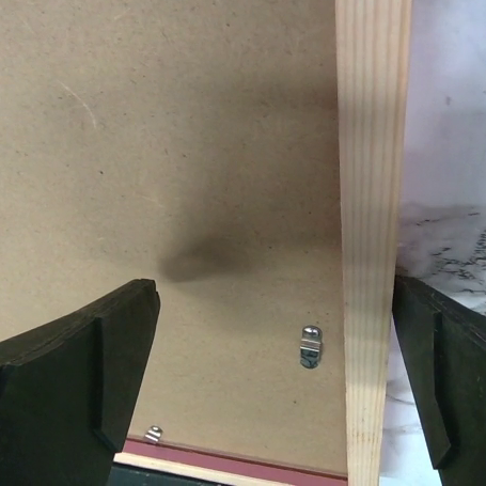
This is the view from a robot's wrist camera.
How much space is there between your fingertips and the board near [139, 134]?
A. 13 centimetres
B. 4 centimetres
C. 2 centimetres
D. 7 centimetres
D.
